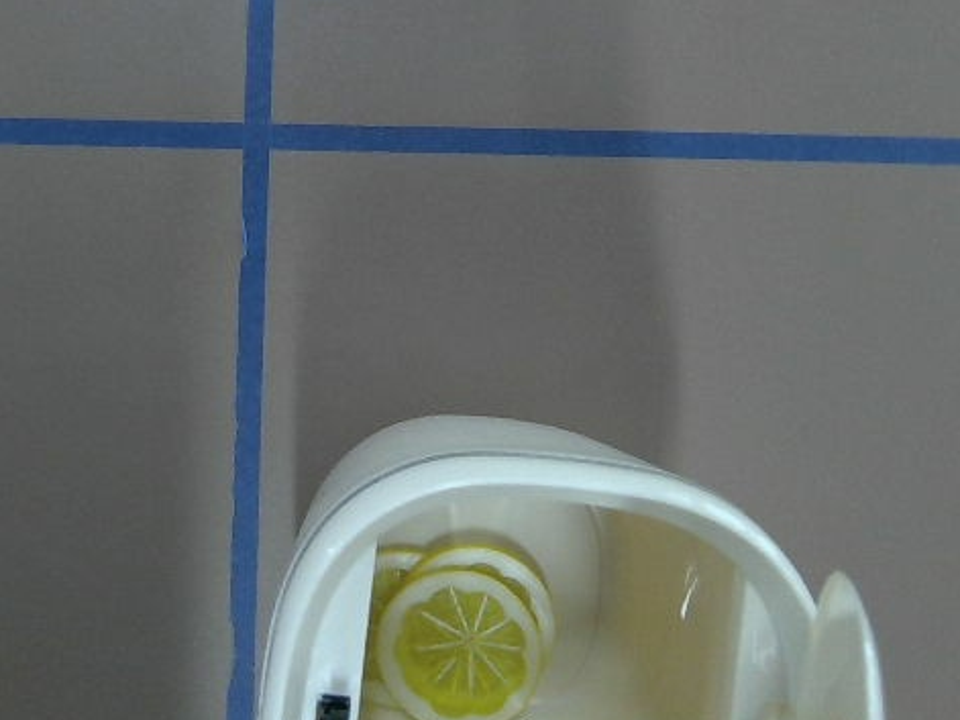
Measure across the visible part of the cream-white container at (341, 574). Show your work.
Physical size ≈ 13.6 cm
Edges: (278, 596), (859, 596)
Size in the image = 859 - 278 = 581 px
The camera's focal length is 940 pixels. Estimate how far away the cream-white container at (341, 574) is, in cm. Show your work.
Distance = focal length * physical size / size in the image = 940 * 13.6 / 581 = 22.0 cm
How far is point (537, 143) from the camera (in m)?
0.357
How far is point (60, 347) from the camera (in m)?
0.357
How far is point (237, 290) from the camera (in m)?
0.357
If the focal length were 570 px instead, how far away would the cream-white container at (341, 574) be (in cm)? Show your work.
Distance = focal length * physical size / size in the image = 570 * 13.6 / 581 = 13.3 cm
